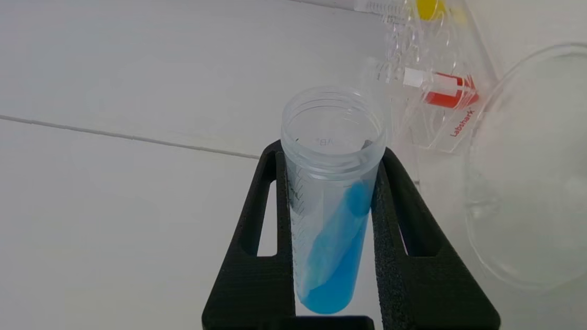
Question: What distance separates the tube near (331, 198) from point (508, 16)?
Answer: approx. 31.8 centimetres

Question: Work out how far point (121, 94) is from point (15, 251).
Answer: approx. 23.3 centimetres

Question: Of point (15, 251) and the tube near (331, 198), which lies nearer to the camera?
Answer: the tube near (331, 198)

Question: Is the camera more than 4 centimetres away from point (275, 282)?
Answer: yep

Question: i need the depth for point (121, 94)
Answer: approx. 47.9 centimetres

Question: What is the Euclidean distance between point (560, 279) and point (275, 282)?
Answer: approx. 25.2 centimetres

